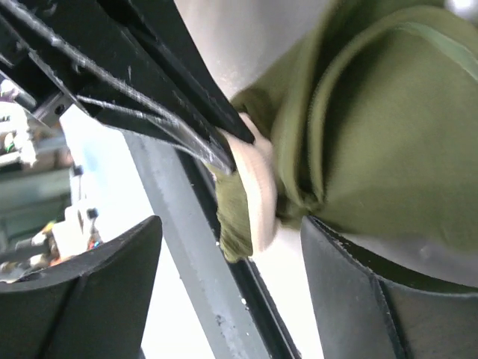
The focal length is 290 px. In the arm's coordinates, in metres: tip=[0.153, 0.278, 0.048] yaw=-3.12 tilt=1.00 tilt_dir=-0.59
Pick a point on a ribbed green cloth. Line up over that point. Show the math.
Ribbed green cloth: pixel (366, 111)
Going straight down, the gripper lands at: (234, 220)
Offset right in the picture ~ 0.043 m
Offset up in the picture ~ 0.057 m
Picture right, in the arm's axes = (cos(yaw), sin(yaw)) = (cos(-3.12), sin(-3.12)) = (-1.000, -0.022)
Picture up, in the arm's axes = (-sin(yaw), cos(yaw)) = (0.022, -1.000)
Move = offset right * picture right + offset up * picture up = 0.043 * (-1.000, -0.022) + 0.057 * (0.022, -1.000) = (-0.042, -0.058) m
Target = tip + move = (0.153, 0.278) + (-0.042, -0.058) = (0.111, 0.220) m
Length of the move = sqrt((-0.042)**2 + (-0.058)**2) = 0.072 m
Lined up before moving (within 0.02 m)? 0.072 >= 0.02, so no
